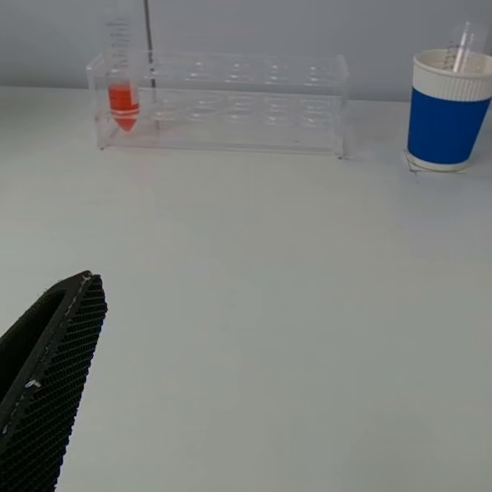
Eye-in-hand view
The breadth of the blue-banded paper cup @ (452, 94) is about 6.3 centimeters.
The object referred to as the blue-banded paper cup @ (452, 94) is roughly 9.0 centimeters long.
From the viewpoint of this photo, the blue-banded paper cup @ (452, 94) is 45.2 centimeters away.
